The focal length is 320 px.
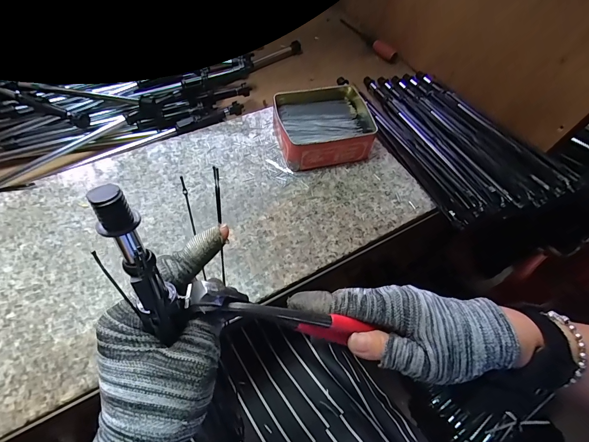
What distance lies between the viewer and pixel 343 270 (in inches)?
39.55

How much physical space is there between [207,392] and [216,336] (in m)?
0.03

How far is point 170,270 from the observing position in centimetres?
18.0

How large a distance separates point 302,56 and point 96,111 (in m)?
0.37

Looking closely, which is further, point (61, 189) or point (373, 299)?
point (61, 189)

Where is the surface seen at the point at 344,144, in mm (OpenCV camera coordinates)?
(63, -97, 407)

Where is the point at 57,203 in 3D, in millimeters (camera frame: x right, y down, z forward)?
(-273, -21, 371)

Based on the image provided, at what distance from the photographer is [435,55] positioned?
0.56 m

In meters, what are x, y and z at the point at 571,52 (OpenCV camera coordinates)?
(0.343, -0.208, 0.397)

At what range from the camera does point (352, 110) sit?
0.46m

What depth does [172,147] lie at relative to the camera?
429 mm

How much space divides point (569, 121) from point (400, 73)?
0.28 meters

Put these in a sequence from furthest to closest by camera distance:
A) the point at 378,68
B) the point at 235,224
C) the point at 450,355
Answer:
the point at 378,68 → the point at 235,224 → the point at 450,355

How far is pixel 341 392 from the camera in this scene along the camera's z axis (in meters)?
0.42

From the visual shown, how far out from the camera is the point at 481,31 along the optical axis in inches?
19.73

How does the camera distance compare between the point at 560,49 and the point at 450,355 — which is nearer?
the point at 450,355

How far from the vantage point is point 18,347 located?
0.950 feet

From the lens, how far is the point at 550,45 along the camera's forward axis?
0.42 metres

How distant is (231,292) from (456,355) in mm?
156

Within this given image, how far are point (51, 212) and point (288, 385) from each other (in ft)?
1.18

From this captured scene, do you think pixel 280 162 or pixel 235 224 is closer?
pixel 235 224

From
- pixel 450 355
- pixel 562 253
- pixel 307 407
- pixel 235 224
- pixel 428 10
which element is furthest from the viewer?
pixel 562 253

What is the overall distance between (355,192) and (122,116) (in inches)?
12.83
